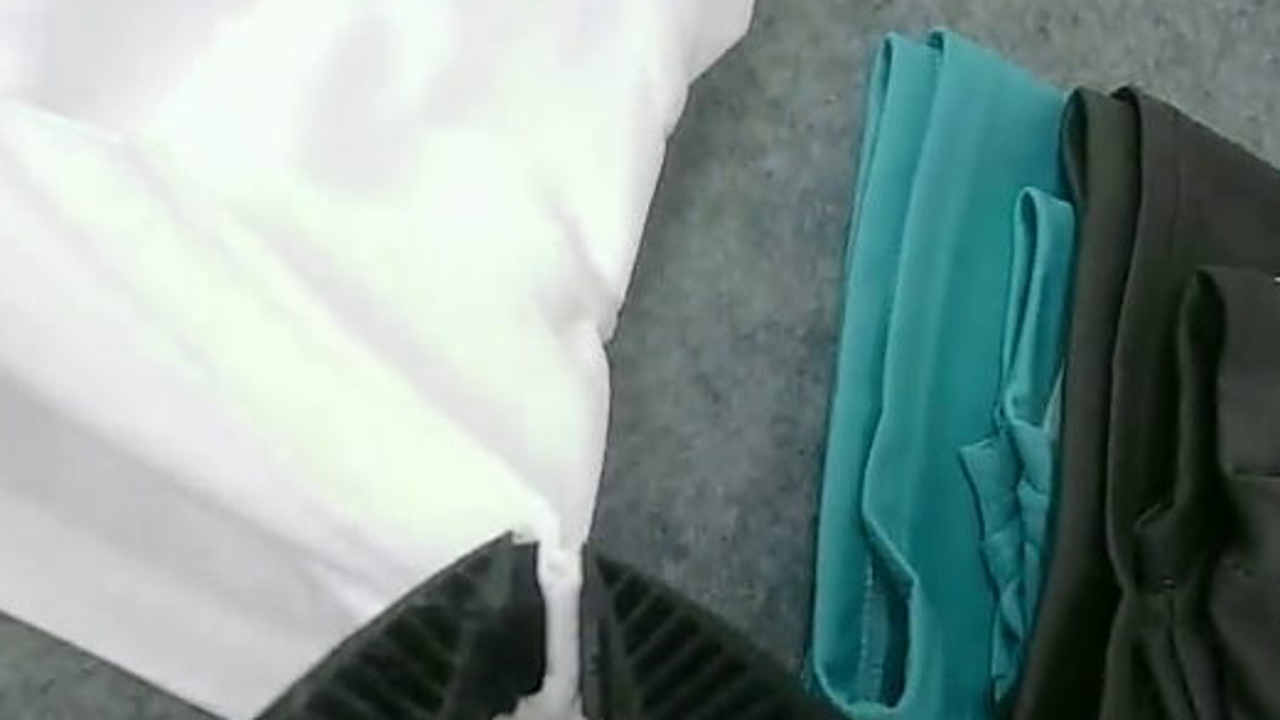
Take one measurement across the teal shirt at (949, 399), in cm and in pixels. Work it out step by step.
Real size ≈ 4.5 cm
Endpoints: (833, 388), (1062, 411)
Apparent size = √((1062 - 833)² + (411 - 388)²) = 230 px
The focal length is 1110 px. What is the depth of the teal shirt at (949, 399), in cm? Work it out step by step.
Distance from the camera = focal length × real size / apparent size = 1110 × 4.5 / 230 = 21.7 cm
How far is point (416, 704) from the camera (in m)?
0.103
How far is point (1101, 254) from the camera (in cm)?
22.4
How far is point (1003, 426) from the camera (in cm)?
22.1
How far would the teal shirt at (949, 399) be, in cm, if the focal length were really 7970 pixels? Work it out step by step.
Distance from the camera = focal length × real size / apparent size = 7970 × 4.5 / 230 = 155.9 cm
